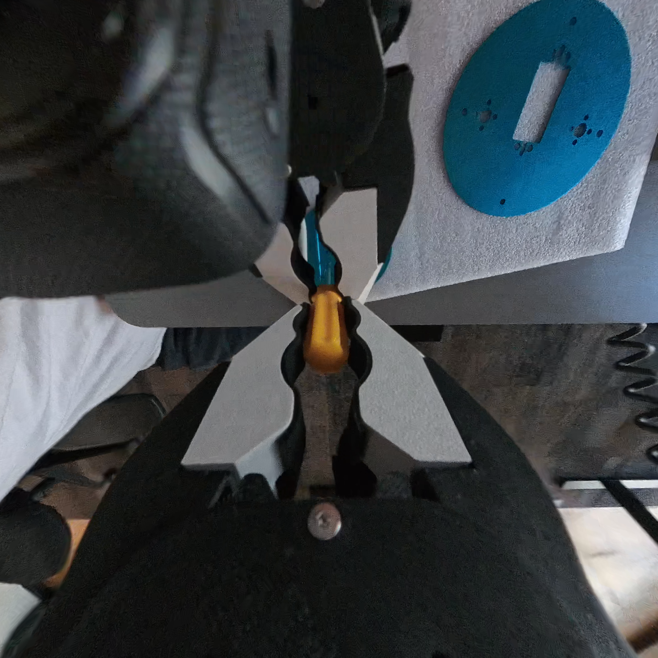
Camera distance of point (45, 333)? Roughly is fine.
about 0.22 m
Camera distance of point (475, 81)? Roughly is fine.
about 0.18 m
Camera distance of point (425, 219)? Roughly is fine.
about 0.22 m
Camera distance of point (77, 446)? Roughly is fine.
about 0.48 m
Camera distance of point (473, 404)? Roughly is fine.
about 0.08 m
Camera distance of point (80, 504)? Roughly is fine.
about 1.62 m
